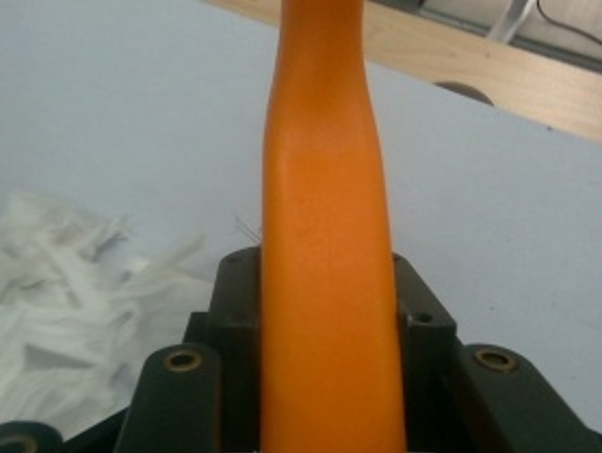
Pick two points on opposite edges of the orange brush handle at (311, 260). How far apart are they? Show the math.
Real size ≈ 2.2 cm
Endpoints: (262, 262), (389, 258)
Size in the image = √((389 − 262)² + (262 − 258)²) = 127 px
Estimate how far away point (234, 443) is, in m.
0.078
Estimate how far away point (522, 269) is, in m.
0.206
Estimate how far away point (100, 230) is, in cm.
20.4
